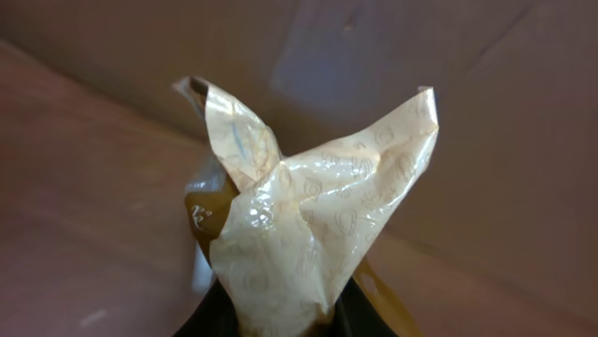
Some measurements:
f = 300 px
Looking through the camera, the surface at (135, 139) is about 36.5 centimetres away.
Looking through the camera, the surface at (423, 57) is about 23.6 centimetres away.
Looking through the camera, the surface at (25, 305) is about 24.8 centimetres away.
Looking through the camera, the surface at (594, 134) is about 23.6 centimetres away.
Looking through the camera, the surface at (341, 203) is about 7.9 centimetres away.
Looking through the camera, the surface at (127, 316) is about 26.7 centimetres away.
